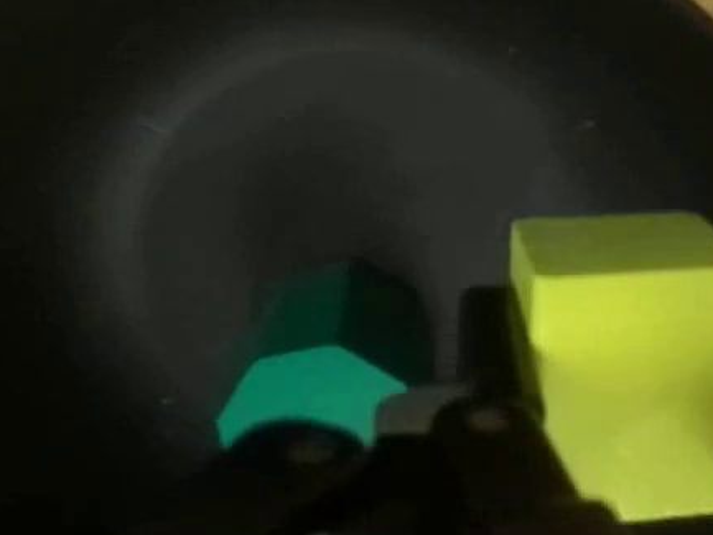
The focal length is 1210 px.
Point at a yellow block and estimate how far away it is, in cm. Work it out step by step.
Location: (646, 389)
Edges: (627, 214), (643, 520)
Size in pixels = √((643 − 627)² + (520 − 214)²) = 306 px
Physical size ≈ 4.2 cm
Distance from the camera = focal length × physical size / size in pixels = 1210 × 4.2 / 306 = 16.6 cm
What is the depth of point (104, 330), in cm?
24.9
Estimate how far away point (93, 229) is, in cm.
24.1
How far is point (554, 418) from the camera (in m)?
0.16
